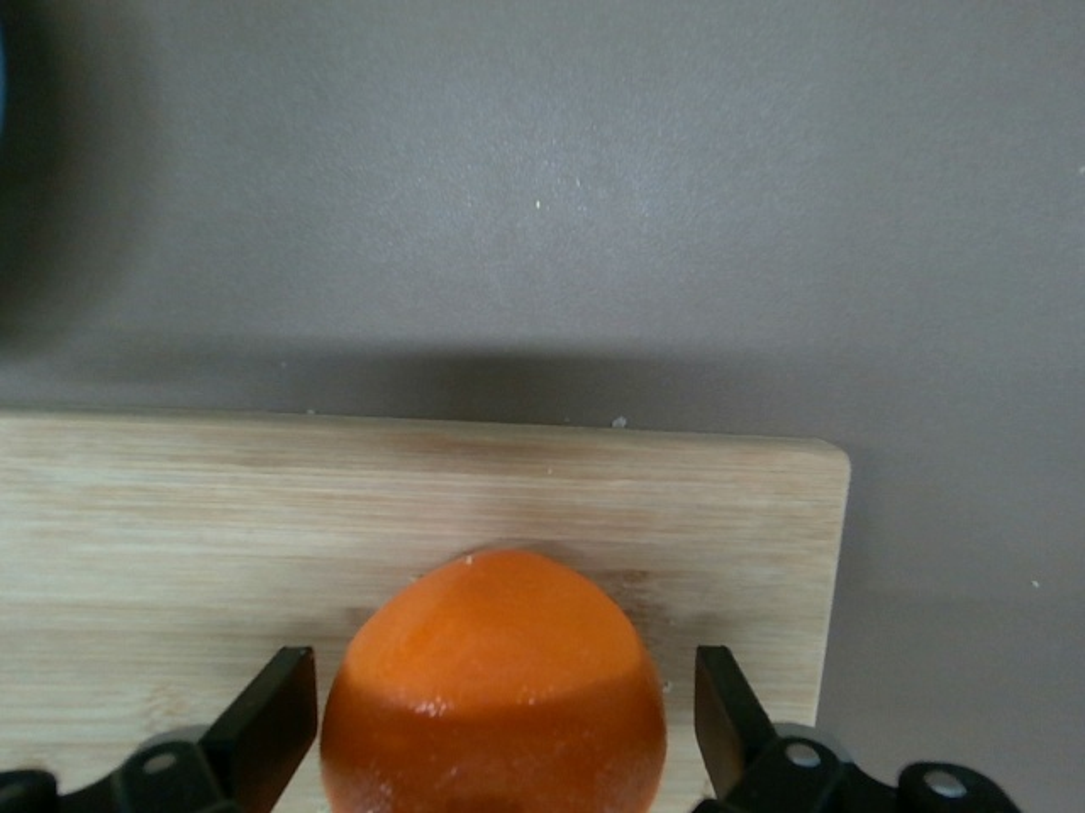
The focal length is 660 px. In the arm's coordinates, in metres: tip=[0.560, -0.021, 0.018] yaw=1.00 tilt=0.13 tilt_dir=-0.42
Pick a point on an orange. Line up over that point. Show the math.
Orange: pixel (492, 695)
Spot straight below the gripper: (506, 661)
Offset right in the picture ≈ -0.001 m
Offset up in the picture ≈ 0.017 m (measured parallel to the ground, though from here the point appears below the landing spot)
Picture right, in the arm's axes = (cos(yaw), sin(yaw)) = (cos(1.00), sin(1.00)) = (0.540, 0.841)
Picture up, in the arm's axes = (-sin(yaw), cos(yaw)) = (-0.841, 0.540)
Move = offset right · picture right + offset up · picture up = -0.001 · (0.540, 0.841) + 0.017 · (-0.841, 0.540) = (-0.015, 0.008) m
New position = tip + move = (0.560, -0.021) + (-0.015, 0.008) = (0.545, -0.013) m
Length of the move = √((-0.015)² + 0.008²) = 0.017 m
Lined up already (within 0.02 m)? 0.017 < 0.02, so yes
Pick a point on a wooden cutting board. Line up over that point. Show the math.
Wooden cutting board: pixel (204, 527)
Spot straight below the gripper: (506, 661)
Offset right in the picture ≈ -0.076 m
Offset up in the picture ≈ 0.035 m
Picture right, in the arm's axes = (cos(yaw), sin(yaw)) = (cos(1.00), sin(1.00)) = (0.540, 0.841)
Picture up, in the arm's axes = (-sin(yaw), cos(yaw)) = (-0.841, 0.540)
Move = offset right · picture right + offset up · picture up = -0.076 · (0.540, 0.841) + 0.035 · (-0.841, 0.540) = (-0.070, -0.045) m
New position = tip + move = (0.560, -0.021) + (-0.070, -0.045) = (0.490, -0.066) m
Length of the move = √((-0.070)² + (-0.045)²) = 0.083 m
Lined up already (within 0.02 m)? 0.083 ≥ 0.02, so no
